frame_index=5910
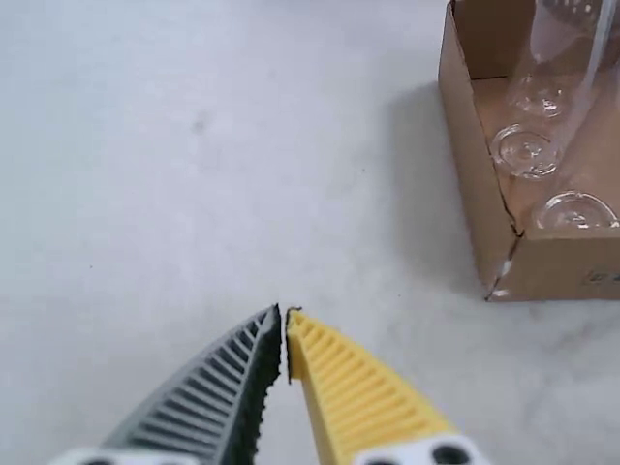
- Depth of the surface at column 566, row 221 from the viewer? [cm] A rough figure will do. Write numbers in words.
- twenty-one centimetres
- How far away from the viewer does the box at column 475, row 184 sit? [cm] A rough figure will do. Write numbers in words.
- twenty centimetres
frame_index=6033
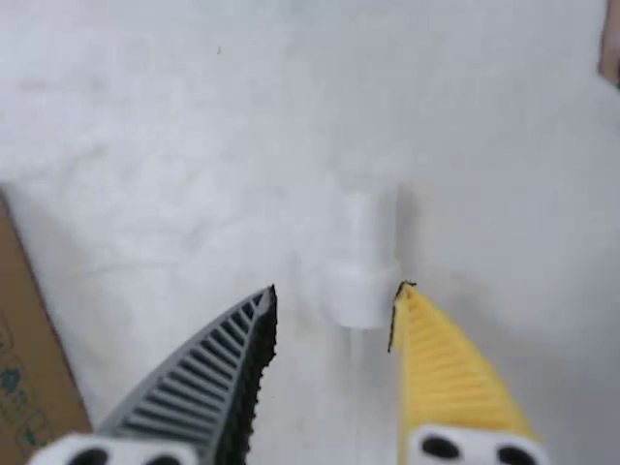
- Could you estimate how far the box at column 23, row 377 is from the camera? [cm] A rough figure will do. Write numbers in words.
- fifteen centimetres
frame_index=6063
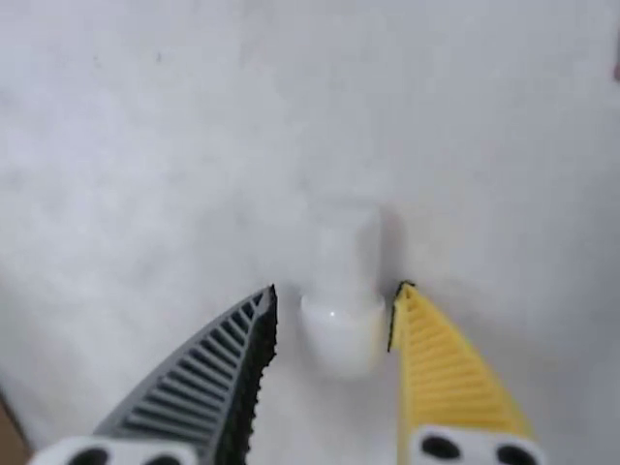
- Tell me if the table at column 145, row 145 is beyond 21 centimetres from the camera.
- no
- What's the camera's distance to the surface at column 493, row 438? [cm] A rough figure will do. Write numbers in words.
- seven centimetres
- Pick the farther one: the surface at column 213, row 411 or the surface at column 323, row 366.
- the surface at column 323, row 366
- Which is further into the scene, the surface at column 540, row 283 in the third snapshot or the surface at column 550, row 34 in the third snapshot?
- the surface at column 540, row 283 in the third snapshot
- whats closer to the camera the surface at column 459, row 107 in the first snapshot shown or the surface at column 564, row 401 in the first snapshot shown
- the surface at column 564, row 401 in the first snapshot shown
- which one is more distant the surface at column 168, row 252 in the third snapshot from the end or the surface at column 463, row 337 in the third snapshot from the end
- the surface at column 168, row 252 in the third snapshot from the end
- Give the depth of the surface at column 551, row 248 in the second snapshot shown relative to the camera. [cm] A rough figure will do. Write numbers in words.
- thirteen centimetres
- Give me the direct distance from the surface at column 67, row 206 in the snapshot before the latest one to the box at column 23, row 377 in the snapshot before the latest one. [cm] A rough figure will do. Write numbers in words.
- six centimetres
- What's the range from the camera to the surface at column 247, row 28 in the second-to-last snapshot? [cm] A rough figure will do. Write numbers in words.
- thirteen centimetres
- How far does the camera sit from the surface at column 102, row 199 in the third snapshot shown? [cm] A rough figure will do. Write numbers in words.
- twelve centimetres
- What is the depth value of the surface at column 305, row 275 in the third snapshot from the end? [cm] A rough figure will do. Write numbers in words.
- twenty-one centimetres
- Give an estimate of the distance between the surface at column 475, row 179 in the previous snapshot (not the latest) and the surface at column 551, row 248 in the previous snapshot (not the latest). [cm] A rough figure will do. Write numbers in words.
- three centimetres
